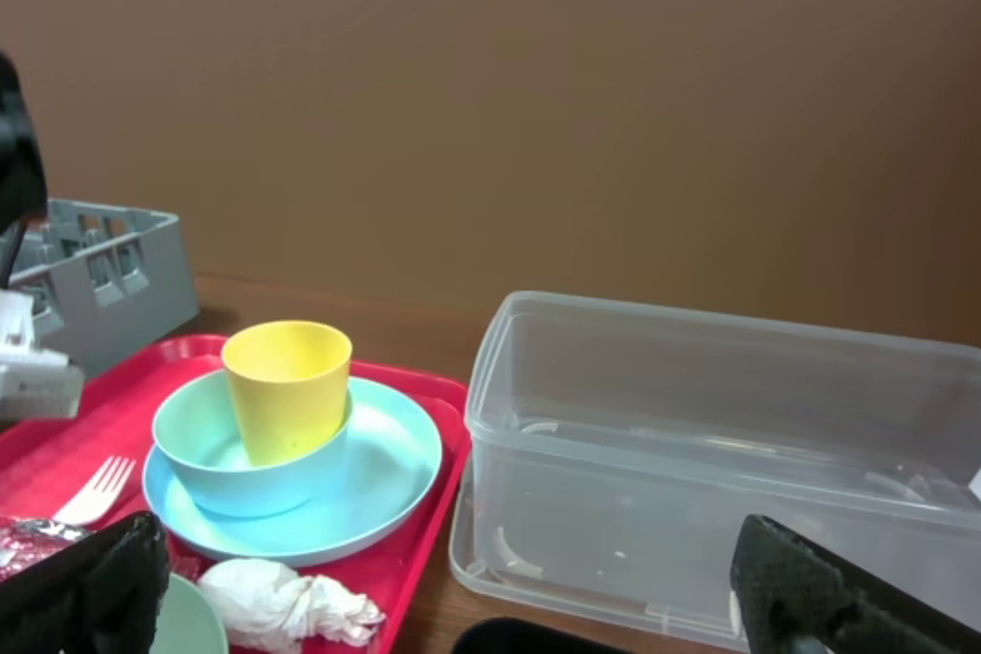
On which side, left or right, of the fingers is the fork at (95, 491)? Left, judging by the image.
If the gripper moves 51 cm in the direction it points, is it still short of the fork at (95, 491), or not? Nope
